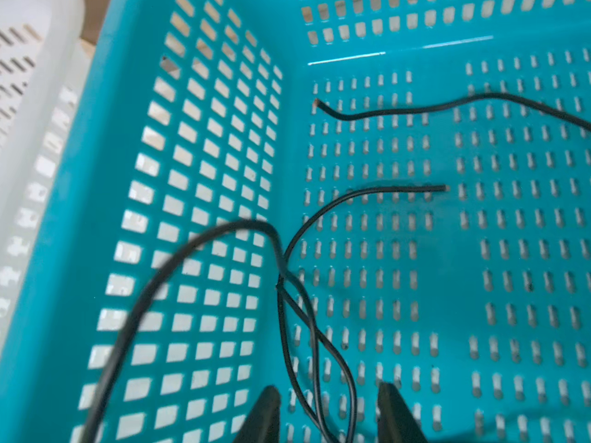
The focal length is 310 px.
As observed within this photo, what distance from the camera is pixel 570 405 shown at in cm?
12.2

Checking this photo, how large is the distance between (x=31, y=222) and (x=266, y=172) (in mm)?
104

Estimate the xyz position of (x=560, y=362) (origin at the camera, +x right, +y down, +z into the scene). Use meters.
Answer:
(0.120, 0.060, 0.128)

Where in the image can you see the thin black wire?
(402,188)

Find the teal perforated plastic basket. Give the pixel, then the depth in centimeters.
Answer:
(445, 268), 15.5 centimeters

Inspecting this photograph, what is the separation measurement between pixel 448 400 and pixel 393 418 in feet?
0.288

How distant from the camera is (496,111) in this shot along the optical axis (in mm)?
169

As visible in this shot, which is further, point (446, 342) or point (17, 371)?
point (446, 342)

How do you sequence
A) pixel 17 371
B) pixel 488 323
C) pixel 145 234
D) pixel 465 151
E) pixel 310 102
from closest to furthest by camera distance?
pixel 17 371, pixel 145 234, pixel 488 323, pixel 465 151, pixel 310 102

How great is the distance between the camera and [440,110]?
0.180 meters

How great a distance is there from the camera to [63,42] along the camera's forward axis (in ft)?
0.442

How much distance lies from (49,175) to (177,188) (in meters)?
0.046

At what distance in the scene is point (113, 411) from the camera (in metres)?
0.105

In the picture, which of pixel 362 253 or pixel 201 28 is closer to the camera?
pixel 201 28

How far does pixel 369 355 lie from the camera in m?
0.156

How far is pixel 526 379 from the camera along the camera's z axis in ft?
0.428

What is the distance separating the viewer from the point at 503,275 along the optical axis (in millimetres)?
145

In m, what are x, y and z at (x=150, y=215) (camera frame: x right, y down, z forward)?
(-0.053, -0.002, 0.122)

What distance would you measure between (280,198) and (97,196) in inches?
4.03
